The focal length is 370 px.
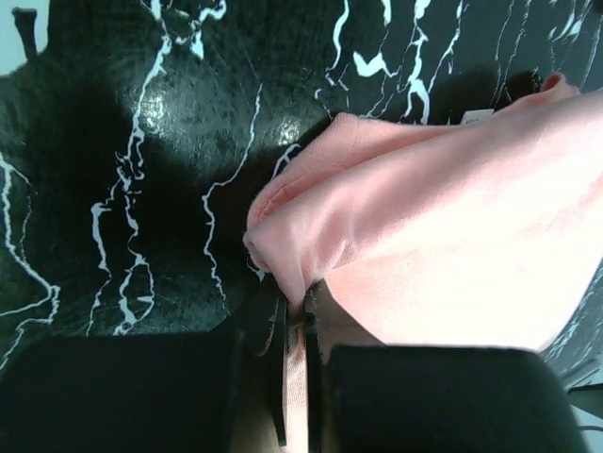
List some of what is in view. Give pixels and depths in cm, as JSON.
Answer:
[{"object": "cloth", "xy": [443, 226], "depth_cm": 15.7}]

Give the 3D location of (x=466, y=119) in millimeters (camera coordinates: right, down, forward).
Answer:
(82, -55, 182)

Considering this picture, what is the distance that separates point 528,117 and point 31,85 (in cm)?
17.7

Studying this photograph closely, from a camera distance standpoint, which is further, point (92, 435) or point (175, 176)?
point (175, 176)

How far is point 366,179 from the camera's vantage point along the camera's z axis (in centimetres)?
13.4

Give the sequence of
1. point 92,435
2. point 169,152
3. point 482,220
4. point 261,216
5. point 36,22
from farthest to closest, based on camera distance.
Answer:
1. point 482,220
2. point 261,216
3. point 169,152
4. point 36,22
5. point 92,435

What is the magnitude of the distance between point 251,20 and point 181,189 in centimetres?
5.6

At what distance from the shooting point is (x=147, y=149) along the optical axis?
109 millimetres

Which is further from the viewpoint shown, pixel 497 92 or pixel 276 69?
pixel 497 92

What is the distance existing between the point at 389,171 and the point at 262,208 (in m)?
0.049

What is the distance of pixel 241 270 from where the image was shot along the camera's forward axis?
0.145 m

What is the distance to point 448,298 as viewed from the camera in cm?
19.7

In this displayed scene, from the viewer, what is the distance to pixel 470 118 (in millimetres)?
183

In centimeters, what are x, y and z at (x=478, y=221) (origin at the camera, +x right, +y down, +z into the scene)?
(8.2, -0.4, 17.2)

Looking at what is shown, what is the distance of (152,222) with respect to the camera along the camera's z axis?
0.118 metres

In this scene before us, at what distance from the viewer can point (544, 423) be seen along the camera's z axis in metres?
0.029

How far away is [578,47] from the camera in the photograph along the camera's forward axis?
0.216m

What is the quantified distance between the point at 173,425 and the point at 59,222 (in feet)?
0.292
